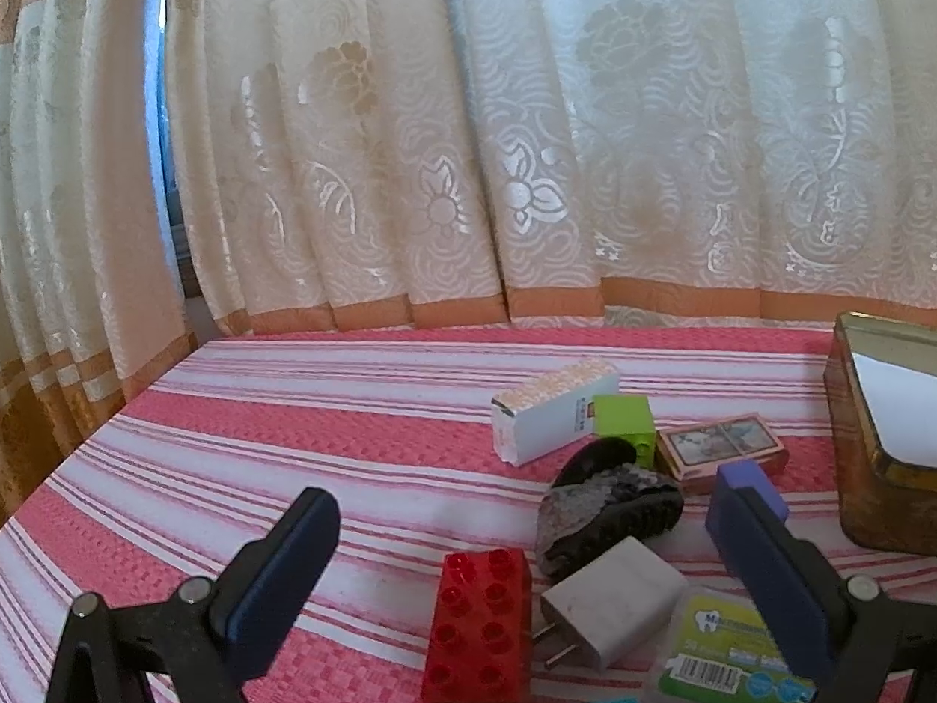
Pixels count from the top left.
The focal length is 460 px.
wondering how long the white box at pixel [542, 415] is
(a) 17.3 centimetres
(b) 11.8 centimetres
(c) 5.5 centimetres
(d) 8.1 centimetres
(d)
What's the minimum gripper opening that fits around the white box at pixel [542, 415]?
(a) 4.3 centimetres
(b) 2.0 centimetres
(a)
Which sits closer to the camera, the pink-striped cloth at pixel [381, 421] or the white box at pixel [542, 415], in this frame?
(a) the white box
(b) the pink-striped cloth
(a)
Roughly how far is the pink-striped cloth at pixel [381, 421] from the white box at pixel [542, 415] in the actual scene?
(a) 12.9 centimetres
(b) 27.1 centimetres
(c) 57.0 centimetres
(a)
Pick the farther one: the white plug adapter at pixel [617, 600] or the toy block at pixel [480, 637].
(a) the toy block
(b) the white plug adapter
(b)
